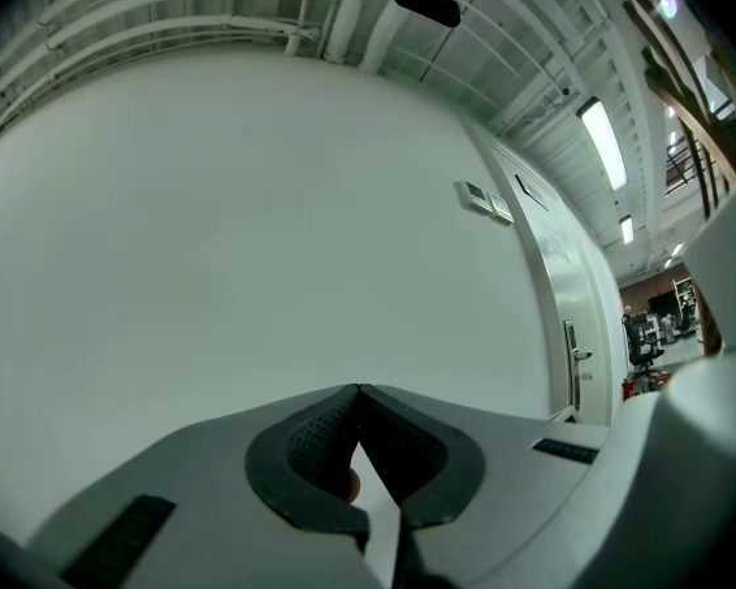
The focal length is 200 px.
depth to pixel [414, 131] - 19.3 inches.
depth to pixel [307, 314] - 9.3 inches.
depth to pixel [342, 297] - 10.2 inches.
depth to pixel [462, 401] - 11.1 inches.
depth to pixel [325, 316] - 9.6 inches.
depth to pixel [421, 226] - 14.0 inches.
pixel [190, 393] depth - 6.3 inches.
